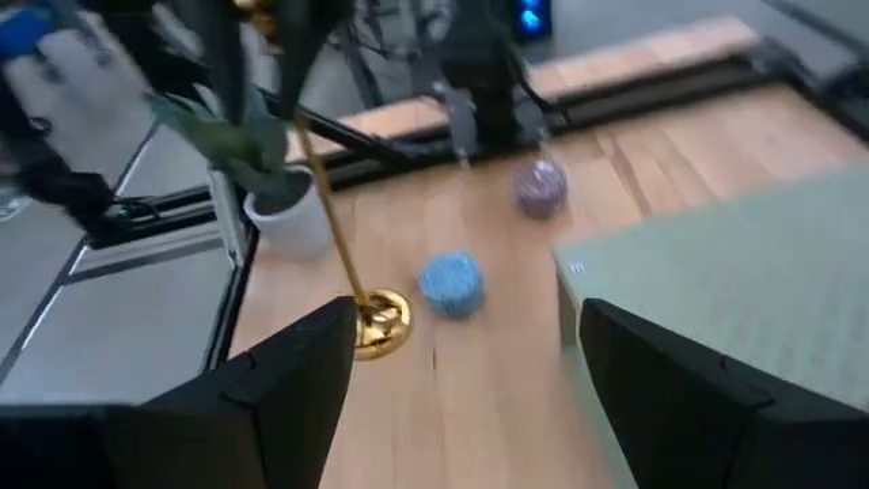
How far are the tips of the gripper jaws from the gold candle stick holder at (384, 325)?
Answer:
36.0 centimeters
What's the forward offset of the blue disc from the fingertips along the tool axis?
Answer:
29.3 centimeters
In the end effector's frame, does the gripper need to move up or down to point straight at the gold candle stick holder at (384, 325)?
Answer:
down
